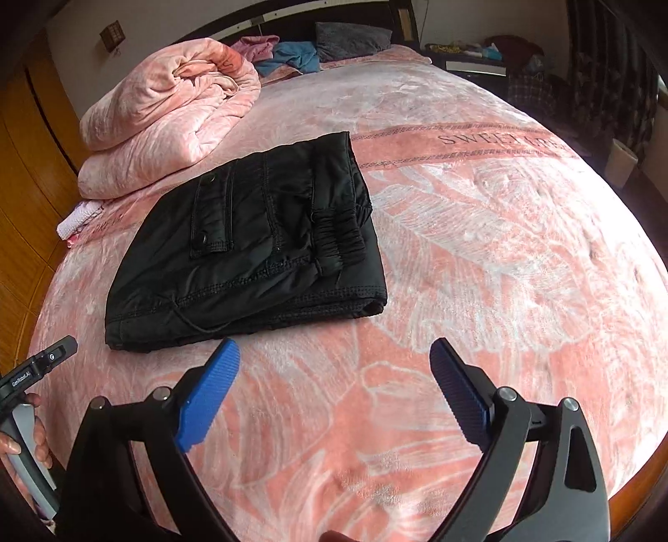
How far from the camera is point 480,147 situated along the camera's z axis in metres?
0.349

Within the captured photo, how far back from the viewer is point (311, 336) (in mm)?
221

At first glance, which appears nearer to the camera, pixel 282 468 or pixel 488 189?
pixel 282 468

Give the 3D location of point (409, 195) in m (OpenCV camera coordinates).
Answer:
(0.092, -0.098, 0.301)

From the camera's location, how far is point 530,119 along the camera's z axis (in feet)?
1.413

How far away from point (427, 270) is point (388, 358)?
0.093 m

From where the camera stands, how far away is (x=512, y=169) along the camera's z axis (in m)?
0.307

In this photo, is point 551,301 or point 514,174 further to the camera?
point 514,174

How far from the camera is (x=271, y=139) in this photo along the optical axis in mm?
507

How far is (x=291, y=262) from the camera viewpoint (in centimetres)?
19.0

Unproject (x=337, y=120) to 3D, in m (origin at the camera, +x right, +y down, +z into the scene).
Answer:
(0.005, -0.333, 0.488)

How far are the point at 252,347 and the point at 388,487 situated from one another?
17.1 centimetres

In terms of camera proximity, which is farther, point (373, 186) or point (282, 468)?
point (373, 186)

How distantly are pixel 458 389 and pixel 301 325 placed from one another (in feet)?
0.545

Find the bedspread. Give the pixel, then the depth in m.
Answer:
(479,249), 0.234 m

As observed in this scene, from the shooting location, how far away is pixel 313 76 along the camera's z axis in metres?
0.913

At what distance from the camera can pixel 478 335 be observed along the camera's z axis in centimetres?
18.6

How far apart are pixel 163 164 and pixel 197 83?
27.8 cm
